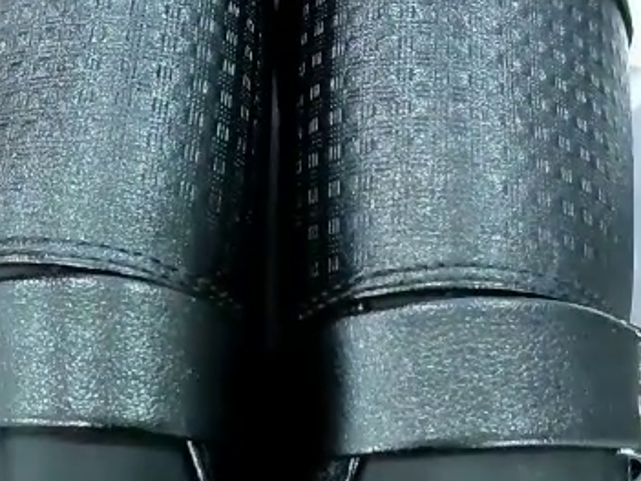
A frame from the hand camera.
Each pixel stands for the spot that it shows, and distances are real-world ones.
Pixel column 152, row 474 and pixel column 333, row 379 are 0.03 metres apart.
Pixel column 223, row 44 and pixel column 431, row 200 are 0.04 metres apart.
Pixel column 417, row 337 and pixel column 2, row 105 are 0.07 metres apart.
Looking through the camera, pixel column 2, row 105 is about 0.10 metres away.
From the lens, pixel column 333, row 379 is about 0.10 metres away.
Pixel column 95, row 116 lies at roughly 0.10 metres from the camera.
